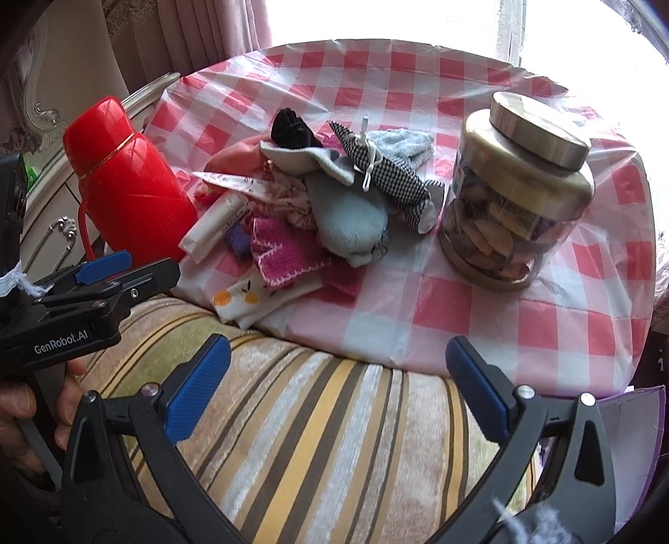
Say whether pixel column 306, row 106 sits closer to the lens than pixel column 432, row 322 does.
no
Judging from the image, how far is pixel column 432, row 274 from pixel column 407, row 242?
4.7 centimeters
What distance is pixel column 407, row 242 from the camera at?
27.6 centimeters
